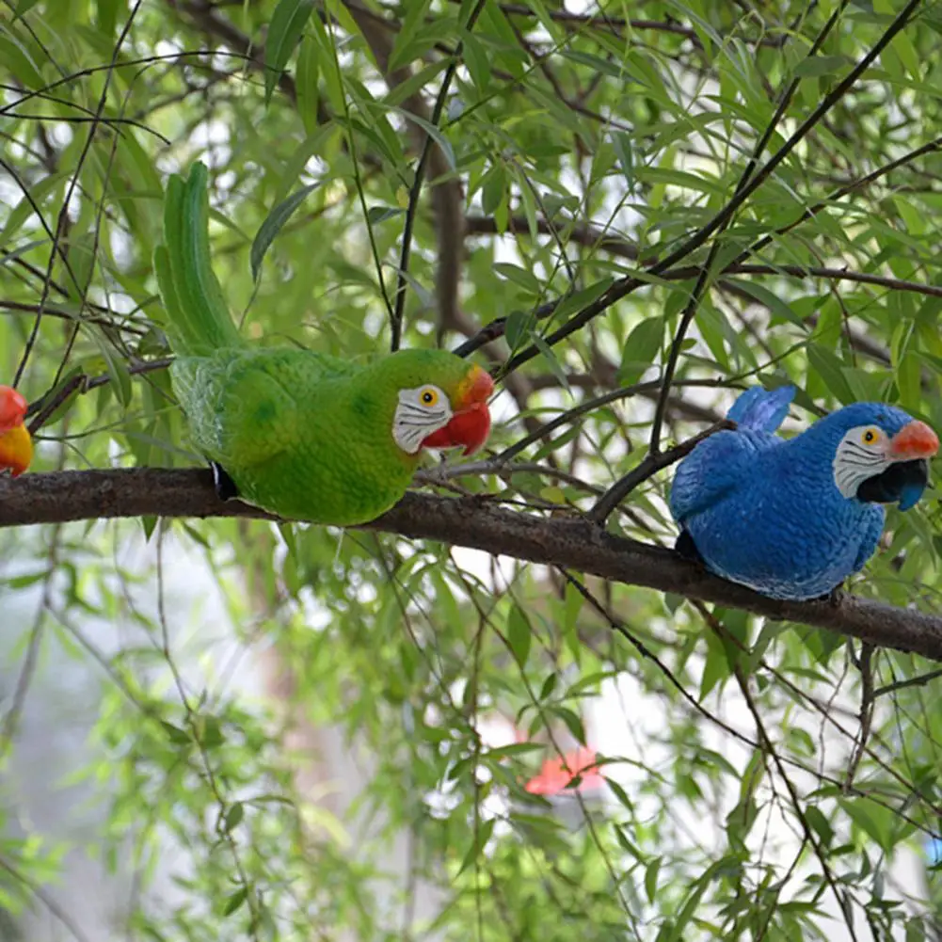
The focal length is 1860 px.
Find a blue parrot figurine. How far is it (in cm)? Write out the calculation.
Location: (798, 492)
Endpoints: (678, 541), (937, 444)
Size in pixels = √((937 - 678)² + (541 - 444)²) = 277 px
Physical size ≈ 18.4 cm
Depth = focal length · physical size / size in pixels = 1860 · 18.4 / 277 = 123.6 cm
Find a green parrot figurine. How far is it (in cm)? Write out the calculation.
Location: (300, 394)
Endpoints: (153, 262), (413, 471)
Size in pixels = √((413 - 153)² + (471 - 262)²) = 334 px
Physical size ≈ 21.5 cm
Depth = focal length · physical size / size in pixels = 1860 · 21.5 / 334 = 119.7 cm
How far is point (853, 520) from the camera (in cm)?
123.5
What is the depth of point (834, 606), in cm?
130.7
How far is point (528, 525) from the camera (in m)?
1.288
